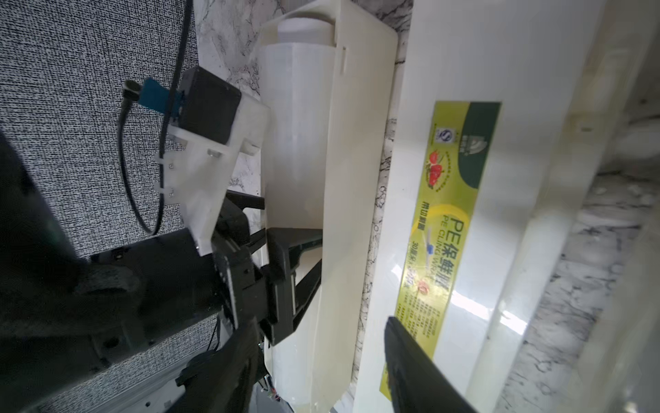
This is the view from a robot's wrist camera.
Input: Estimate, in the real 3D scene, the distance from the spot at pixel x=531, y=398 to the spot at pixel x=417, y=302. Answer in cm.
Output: Looks like 8.1 centimeters.
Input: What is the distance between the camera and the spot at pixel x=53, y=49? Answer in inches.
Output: About 15.4 inches from the camera.
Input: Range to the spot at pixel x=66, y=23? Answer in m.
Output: Roughly 0.393 meters from the viewpoint.
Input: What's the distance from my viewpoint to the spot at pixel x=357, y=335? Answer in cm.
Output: That's 25.1 centimeters.
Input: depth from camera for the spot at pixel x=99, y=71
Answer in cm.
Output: Roughly 43.3 centimeters.
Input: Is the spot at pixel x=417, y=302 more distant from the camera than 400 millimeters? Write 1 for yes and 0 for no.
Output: 0
